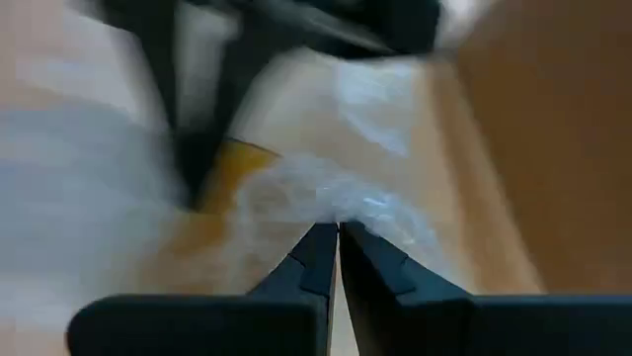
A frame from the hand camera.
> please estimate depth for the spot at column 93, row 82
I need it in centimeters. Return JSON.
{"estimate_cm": 22.1}
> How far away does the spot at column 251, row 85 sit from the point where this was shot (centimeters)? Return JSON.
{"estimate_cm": 9.7}
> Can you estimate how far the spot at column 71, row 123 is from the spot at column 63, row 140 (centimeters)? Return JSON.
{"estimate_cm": 1.3}
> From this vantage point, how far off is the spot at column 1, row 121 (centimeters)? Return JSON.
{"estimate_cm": 19.8}
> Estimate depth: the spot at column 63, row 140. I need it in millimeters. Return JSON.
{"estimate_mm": 203}
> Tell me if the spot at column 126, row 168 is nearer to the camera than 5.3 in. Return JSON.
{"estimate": false}
